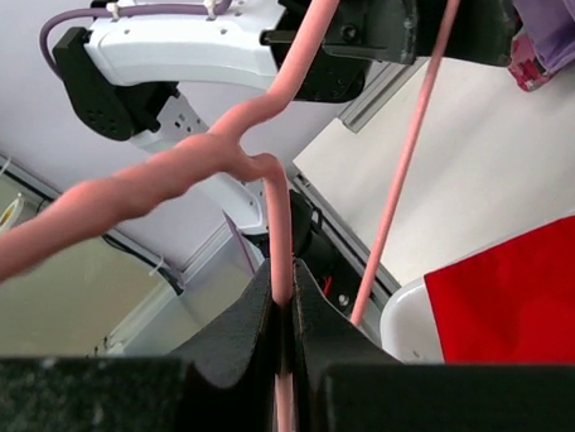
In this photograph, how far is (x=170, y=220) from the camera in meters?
0.944

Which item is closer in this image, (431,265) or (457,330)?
(457,330)

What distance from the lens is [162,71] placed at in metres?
0.411

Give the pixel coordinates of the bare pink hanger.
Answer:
(173, 178)

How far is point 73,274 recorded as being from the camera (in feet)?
3.210

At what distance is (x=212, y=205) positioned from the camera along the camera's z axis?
952 mm

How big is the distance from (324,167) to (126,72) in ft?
1.658

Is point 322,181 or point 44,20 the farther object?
point 322,181

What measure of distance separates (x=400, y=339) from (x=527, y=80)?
1.324 feet

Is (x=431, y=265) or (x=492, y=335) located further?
(x=431, y=265)

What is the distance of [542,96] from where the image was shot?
24.76 inches

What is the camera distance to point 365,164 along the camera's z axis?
81.0cm

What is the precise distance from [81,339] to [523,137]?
3.107 ft

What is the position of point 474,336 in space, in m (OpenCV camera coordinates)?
(0.158, 0.102, 0.417)

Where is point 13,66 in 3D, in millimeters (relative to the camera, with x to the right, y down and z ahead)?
(-415, -226, 736)

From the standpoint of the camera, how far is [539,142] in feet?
1.950

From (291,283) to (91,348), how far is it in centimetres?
110.1

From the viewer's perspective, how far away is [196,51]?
1.237ft
